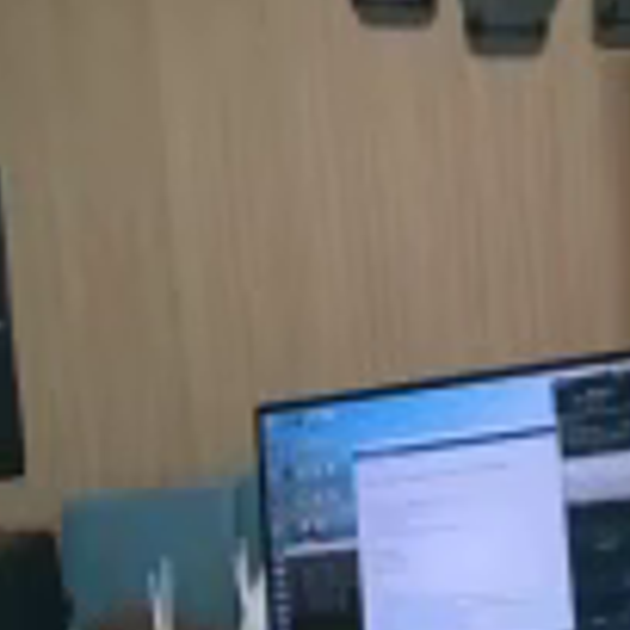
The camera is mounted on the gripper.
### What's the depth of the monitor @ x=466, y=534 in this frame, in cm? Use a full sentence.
In this image, the depth of the monitor @ x=466, y=534 is roughly 107cm.

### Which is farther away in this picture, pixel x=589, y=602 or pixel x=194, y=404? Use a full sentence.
Between pixel x=589, y=602 and pixel x=194, y=404, the one lying at greater depth is pixel x=194, y=404.

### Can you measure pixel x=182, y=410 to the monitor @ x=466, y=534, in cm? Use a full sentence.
The direct distance between pixel x=182, y=410 and the monitor @ x=466, y=534 works out to 201cm.

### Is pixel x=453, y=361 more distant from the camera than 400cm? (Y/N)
N

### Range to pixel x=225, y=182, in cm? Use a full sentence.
From where the picture was taken, pixel x=225, y=182 is about 294cm away.

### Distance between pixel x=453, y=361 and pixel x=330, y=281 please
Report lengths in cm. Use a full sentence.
As the crow flies, pixel x=453, y=361 to pixel x=330, y=281 is 46cm.

